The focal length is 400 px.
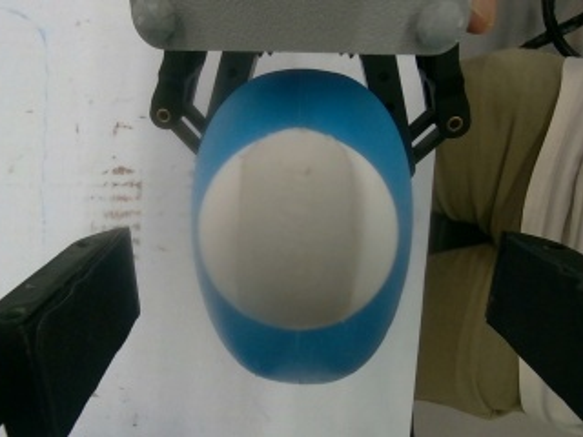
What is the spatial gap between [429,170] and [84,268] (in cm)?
28.0

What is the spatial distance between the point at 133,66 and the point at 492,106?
0.328 m

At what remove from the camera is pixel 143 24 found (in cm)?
10.8

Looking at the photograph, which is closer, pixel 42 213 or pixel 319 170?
pixel 319 170

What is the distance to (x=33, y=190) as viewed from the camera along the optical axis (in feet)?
0.976

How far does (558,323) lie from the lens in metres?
0.077

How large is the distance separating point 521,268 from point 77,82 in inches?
12.58

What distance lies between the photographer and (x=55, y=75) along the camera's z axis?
0.962ft

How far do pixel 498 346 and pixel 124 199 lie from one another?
378 millimetres

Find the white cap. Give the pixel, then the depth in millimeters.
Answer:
(301,237), 87 millimeters

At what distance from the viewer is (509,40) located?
40.76 inches

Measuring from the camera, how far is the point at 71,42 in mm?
292

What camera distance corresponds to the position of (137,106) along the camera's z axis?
297mm

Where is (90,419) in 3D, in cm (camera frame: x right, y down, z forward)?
(-16.2, 16.2, 30.8)

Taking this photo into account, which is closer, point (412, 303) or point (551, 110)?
point (412, 303)

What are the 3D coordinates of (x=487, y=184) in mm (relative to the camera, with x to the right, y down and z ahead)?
(202, -35, 418)

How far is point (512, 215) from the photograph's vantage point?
0.407 m

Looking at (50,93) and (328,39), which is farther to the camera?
(50,93)
